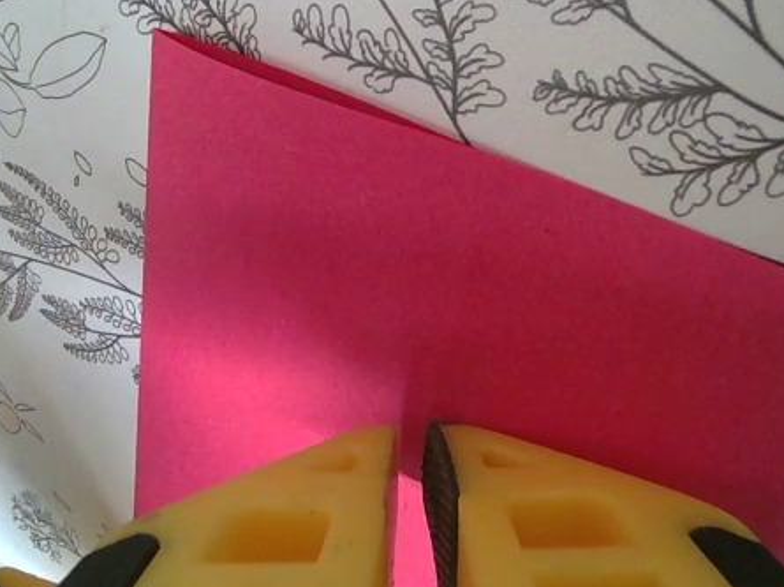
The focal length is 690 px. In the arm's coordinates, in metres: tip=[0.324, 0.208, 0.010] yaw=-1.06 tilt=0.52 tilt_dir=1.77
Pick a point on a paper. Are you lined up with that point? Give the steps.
Paper: at (356, 270)
Spot straight below the gripper: (422, 453)
Gap right in the picture: about -0.008 m
Gap up in the picture: about 0.026 m
Picture right, in the arm's axes = (cos(yaw), sin(yaw)) = (cos(-1.06), sin(-1.06)) = (0.489, -0.872)
Picture up, in the arm's axes = (-sin(yaw), cos(yaw)) = (0.872, 0.489)
Move = gap right * picture right + gap up * picture up = -0.008 * (0.489, -0.872) + 0.026 * (0.872, 0.489) = (0.019, 0.020) m
New position = tip + move = (0.324, 0.208) + (0.019, 0.020) = (0.343, 0.228) m
Distance to move = sqrt(0.019^2 + 0.020^2) = 0.028 m
Lined up (within 0.02 m)? 0.028 >= 0.02, so no
